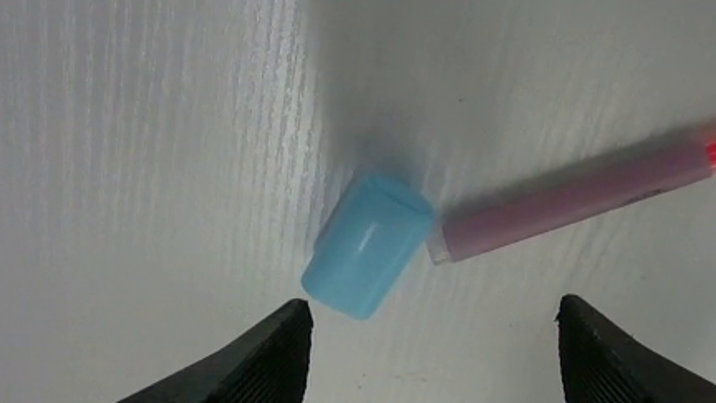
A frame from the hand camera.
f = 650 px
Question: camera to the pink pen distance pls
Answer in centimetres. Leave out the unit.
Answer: 18

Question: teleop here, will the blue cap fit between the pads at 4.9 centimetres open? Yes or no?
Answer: Yes

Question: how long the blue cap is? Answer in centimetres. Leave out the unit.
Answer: 4

